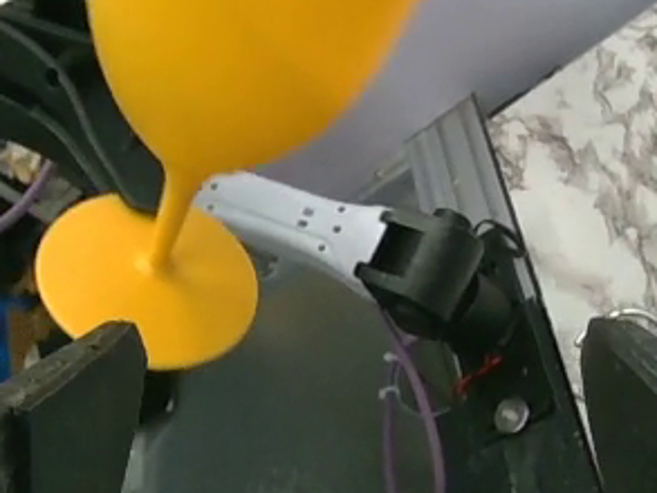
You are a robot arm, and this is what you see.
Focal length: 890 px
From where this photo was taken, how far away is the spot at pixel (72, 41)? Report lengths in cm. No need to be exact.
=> approximately 36 cm
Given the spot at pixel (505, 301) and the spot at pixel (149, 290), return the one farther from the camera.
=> the spot at pixel (505, 301)
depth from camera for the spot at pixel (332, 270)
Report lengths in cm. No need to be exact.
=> approximately 68 cm
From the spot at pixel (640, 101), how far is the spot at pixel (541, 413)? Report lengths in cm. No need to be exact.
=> approximately 29 cm
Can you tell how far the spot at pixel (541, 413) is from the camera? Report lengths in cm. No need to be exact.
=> approximately 66 cm
